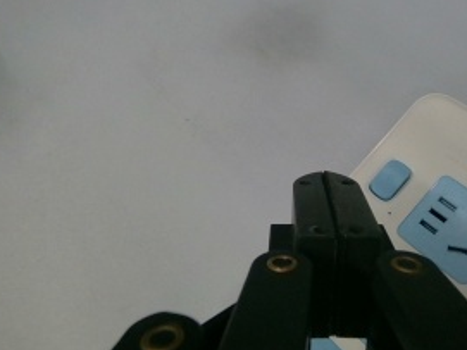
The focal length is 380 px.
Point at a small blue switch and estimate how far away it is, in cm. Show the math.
Pixel: (392, 178)
Edge pixels: (375, 194), (404, 165)
Span in the image = sqrt((404 - 375)**2 + (194 - 165)**2) = 41 px
Real span ~ 1.8 cm
Depth = focal length * real span / span in the image = 380 * 1.8 / 41 = 16.7 cm
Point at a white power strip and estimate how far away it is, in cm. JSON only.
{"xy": [460, 183], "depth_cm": 15.7}
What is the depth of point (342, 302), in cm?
7.9
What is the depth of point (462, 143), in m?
0.163
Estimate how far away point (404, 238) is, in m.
0.155
